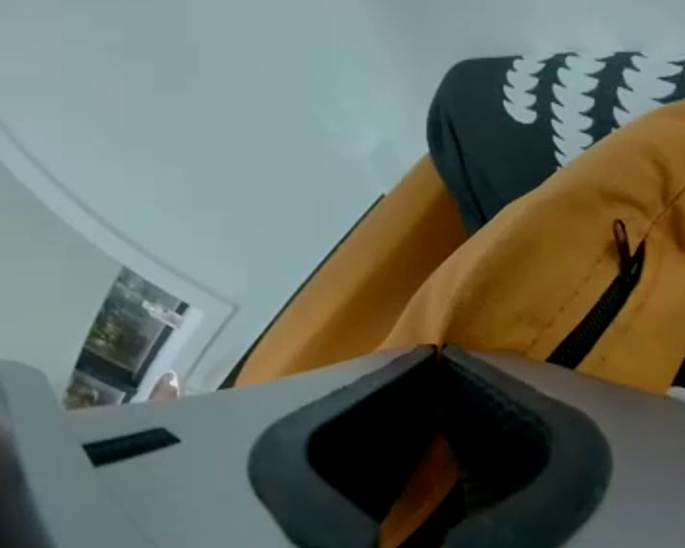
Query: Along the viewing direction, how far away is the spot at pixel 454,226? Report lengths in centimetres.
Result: It's 43.2cm away.
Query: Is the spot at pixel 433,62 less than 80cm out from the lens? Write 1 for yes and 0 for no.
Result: 1
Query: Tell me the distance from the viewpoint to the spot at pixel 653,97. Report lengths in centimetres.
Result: About 9.9cm from the camera.
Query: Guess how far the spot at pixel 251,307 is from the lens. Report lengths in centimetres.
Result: 135.3cm, roughly.
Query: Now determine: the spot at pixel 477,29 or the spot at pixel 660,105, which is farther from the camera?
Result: I'd go with the spot at pixel 477,29.
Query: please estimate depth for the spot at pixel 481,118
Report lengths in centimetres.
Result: That's 27.0cm.
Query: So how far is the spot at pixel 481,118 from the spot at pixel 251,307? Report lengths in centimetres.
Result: About 125.7cm.
